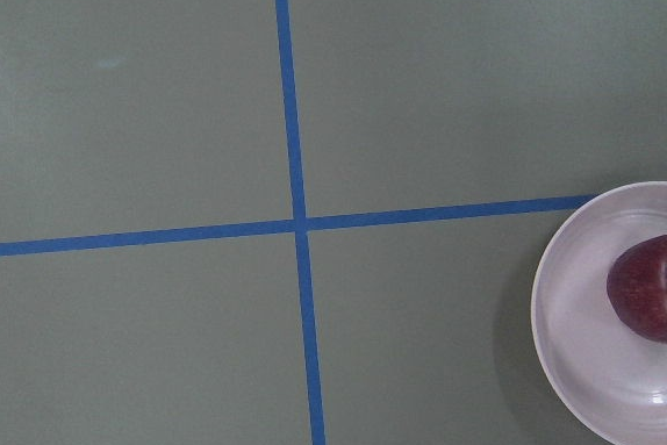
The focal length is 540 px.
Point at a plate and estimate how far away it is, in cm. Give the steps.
Position in the image: (605, 372)
Opposite edges: (599, 195), (599, 433)
Apparent span = 433 - 195 = 238 px
Physical span ≈ 17.2 cm
Depth = focal length × physical span / apparent span = 540 × 17.2 / 238 = 39.0 cm
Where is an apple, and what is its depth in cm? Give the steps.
Position in the image: (637, 277)
Opposite edges: (636, 244), (636, 332)
Apparent span = 332 - 244 = 88 px
Physical span ≈ 6.2 cm
Depth = focal length × physical span / apparent span = 540 × 6.2 / 88 = 38.0 cm
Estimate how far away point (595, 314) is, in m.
0.412
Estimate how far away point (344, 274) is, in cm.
42.0
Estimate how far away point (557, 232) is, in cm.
39.3
